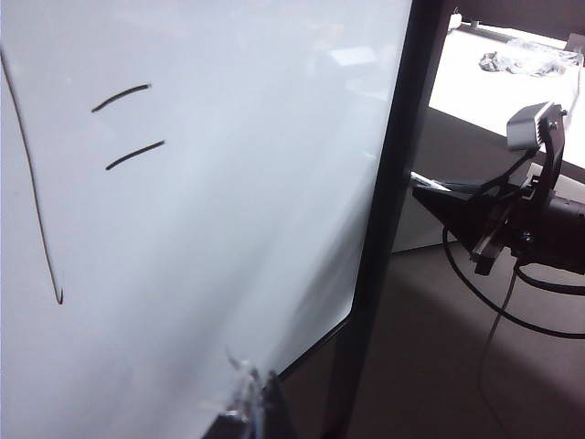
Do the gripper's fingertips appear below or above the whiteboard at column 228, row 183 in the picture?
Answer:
below
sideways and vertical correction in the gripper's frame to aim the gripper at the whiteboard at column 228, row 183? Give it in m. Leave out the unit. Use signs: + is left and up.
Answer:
+0.035, -0.022
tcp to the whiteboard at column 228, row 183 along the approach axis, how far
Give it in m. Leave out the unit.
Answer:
0.165
